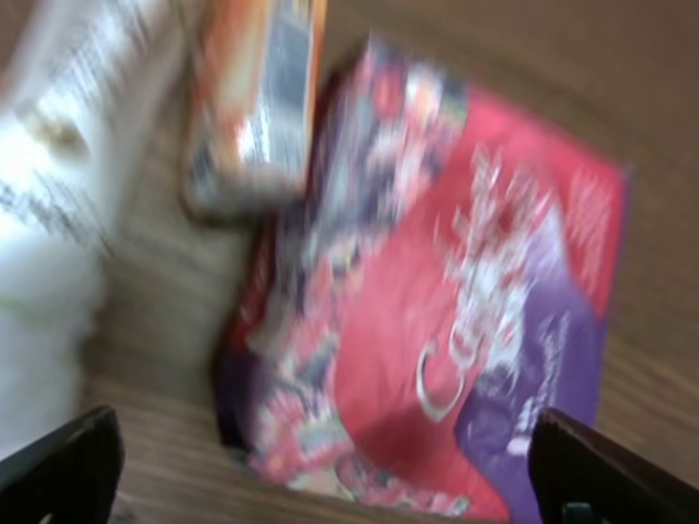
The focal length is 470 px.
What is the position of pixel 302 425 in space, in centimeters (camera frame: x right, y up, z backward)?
(-1.2, -4.0, -11.5)

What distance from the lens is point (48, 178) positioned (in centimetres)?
10.5

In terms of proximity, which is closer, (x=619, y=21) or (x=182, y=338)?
(x=182, y=338)

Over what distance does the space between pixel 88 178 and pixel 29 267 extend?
25 mm

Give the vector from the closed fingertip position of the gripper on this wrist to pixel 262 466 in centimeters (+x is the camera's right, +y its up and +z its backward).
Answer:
(-1.5, -1.5, -1.8)

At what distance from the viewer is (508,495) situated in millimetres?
143

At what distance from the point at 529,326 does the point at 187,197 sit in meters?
0.12

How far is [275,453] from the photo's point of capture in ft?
0.37

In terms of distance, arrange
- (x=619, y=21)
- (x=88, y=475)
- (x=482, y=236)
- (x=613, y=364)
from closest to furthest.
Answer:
(x=88, y=475) < (x=482, y=236) < (x=613, y=364) < (x=619, y=21)

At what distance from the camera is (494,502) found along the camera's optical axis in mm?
141

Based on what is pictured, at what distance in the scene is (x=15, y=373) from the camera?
0.367ft

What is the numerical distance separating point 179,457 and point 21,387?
0.06 metres

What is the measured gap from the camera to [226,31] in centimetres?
12.6

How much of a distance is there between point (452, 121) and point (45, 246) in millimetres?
115

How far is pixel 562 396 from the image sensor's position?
15.2 centimetres

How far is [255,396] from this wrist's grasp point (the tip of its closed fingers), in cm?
2.6

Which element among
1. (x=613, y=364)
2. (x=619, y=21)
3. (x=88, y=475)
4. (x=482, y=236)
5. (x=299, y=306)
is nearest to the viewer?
(x=88, y=475)

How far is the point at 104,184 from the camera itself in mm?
115

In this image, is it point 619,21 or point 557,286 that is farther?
point 619,21

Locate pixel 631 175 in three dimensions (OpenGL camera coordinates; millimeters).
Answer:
(156, 48, -270)

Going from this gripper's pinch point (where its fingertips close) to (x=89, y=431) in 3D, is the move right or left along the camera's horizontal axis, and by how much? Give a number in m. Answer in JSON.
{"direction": "left", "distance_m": 0.041}

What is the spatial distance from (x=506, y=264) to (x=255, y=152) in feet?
0.26

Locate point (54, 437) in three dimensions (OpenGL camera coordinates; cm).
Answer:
(-4.9, -2.9, -7.5)

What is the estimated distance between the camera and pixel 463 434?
0.14 m

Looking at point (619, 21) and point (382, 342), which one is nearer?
point (382, 342)

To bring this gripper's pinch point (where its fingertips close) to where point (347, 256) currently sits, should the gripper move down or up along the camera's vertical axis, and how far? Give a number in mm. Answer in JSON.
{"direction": "up", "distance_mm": 36}

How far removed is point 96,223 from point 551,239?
0.440 ft
